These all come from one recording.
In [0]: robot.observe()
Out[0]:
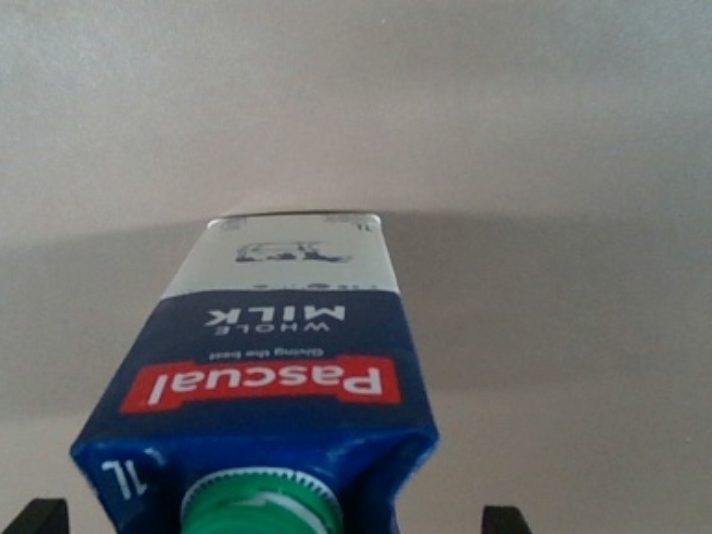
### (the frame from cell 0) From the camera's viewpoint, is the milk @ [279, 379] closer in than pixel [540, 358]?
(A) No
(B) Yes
(B) Yes

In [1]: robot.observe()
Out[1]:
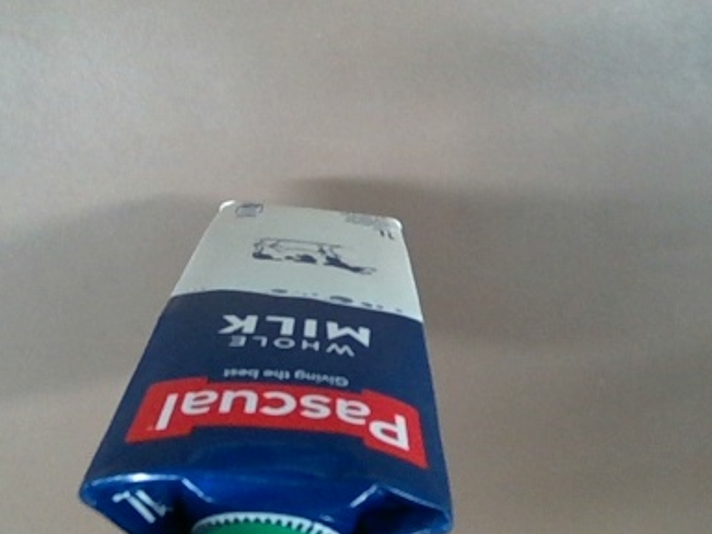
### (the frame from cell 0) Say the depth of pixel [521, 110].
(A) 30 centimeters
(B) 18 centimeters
(A) 30 centimeters

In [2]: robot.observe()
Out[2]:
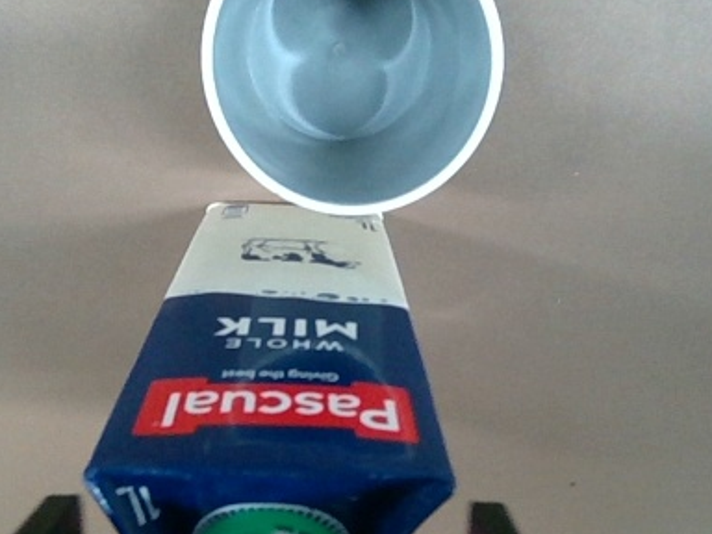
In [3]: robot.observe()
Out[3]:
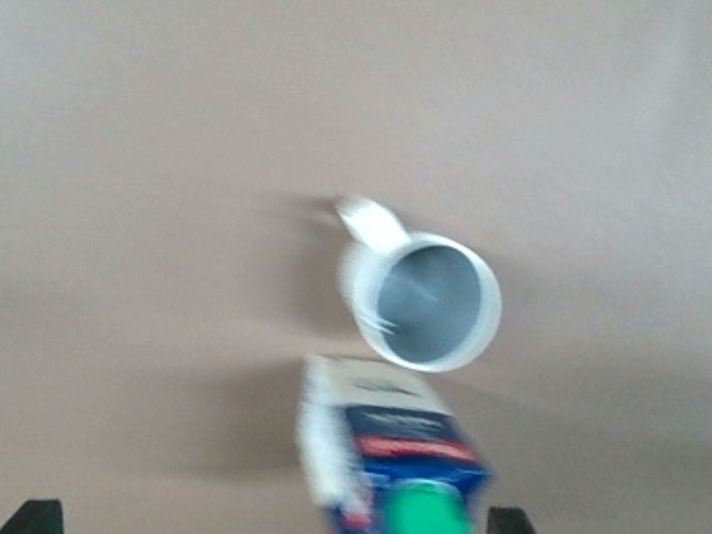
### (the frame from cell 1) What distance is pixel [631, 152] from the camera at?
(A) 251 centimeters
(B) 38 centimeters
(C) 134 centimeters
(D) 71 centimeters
(B) 38 centimeters

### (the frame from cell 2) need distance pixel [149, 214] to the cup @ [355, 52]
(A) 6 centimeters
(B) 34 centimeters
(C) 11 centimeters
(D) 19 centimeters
(C) 11 centimeters

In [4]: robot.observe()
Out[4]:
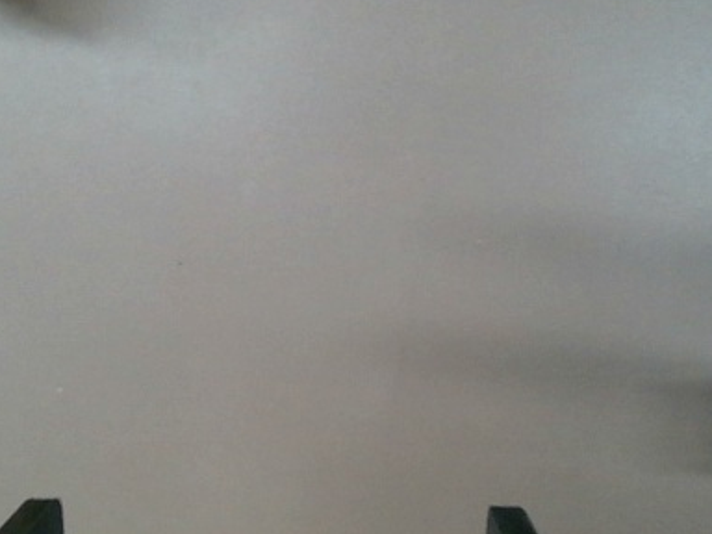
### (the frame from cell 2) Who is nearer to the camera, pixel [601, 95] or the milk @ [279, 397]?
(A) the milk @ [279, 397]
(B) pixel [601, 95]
(A) the milk @ [279, 397]

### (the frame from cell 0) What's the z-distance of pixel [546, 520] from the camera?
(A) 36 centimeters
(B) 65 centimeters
(A) 36 centimeters

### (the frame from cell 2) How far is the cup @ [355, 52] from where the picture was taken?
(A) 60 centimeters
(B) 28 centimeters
(B) 28 centimeters

